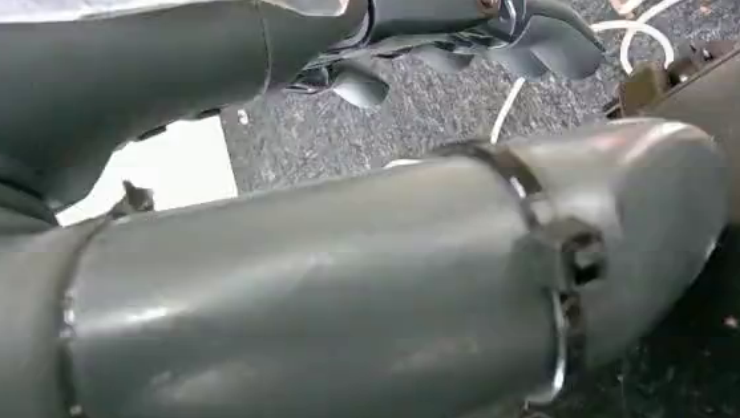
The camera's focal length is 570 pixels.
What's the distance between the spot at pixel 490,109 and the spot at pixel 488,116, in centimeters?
~0.9 centimeters
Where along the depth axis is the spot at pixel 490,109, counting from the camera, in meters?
Close to 0.705 meters.
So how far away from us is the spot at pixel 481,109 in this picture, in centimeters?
I'd estimate 71.5 centimeters.
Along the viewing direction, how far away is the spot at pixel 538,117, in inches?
Its depth is about 26.9 inches.
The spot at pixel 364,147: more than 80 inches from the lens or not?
No.
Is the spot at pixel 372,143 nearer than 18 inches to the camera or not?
No.
